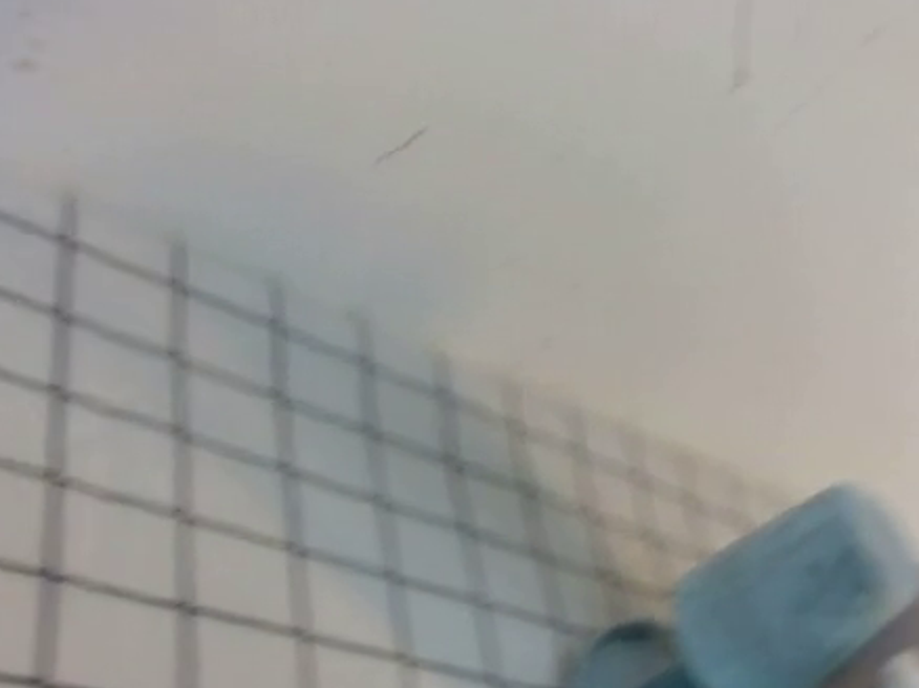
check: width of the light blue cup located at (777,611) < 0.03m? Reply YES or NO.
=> NO
